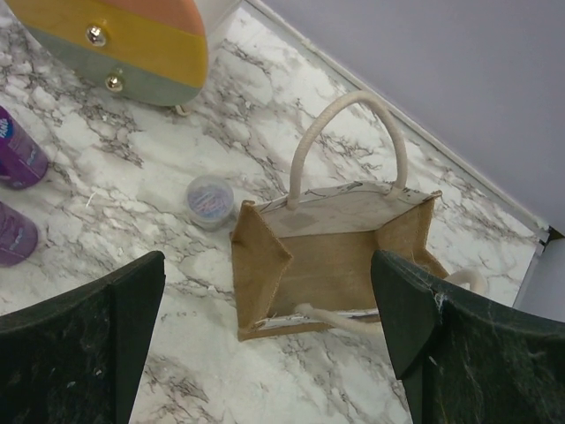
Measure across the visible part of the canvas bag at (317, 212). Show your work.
True size ≈ 21.7 cm
Edges: (237, 223), (435, 198)
Size in pixels = √((435 − 237)² + (223 − 198)²) = 200 px
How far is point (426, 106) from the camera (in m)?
0.570
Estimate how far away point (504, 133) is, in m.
0.525
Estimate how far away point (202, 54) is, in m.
0.366
